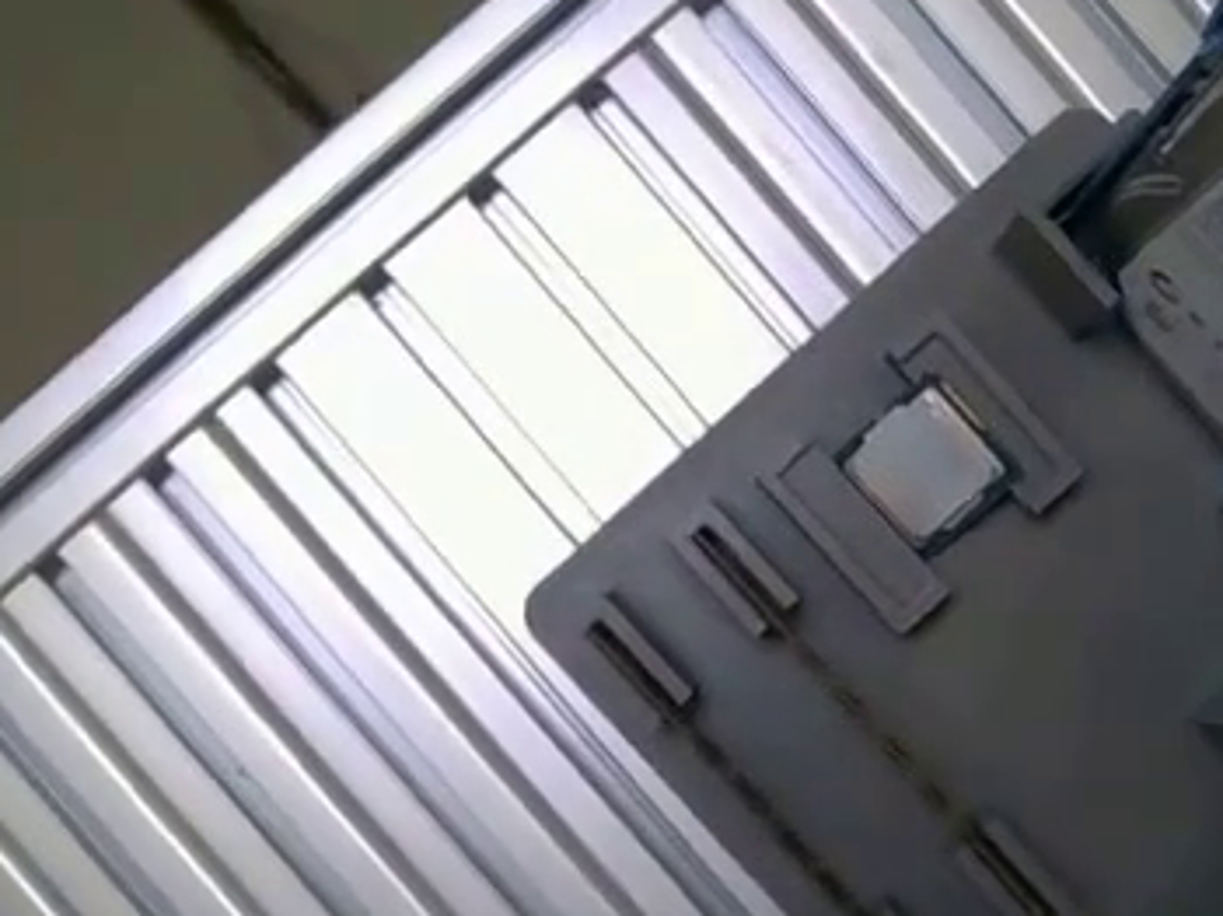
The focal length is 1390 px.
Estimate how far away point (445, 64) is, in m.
0.372
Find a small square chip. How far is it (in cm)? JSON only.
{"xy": [931, 473], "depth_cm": 36.1}
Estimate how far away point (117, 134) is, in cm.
105.1
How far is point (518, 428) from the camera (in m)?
0.377
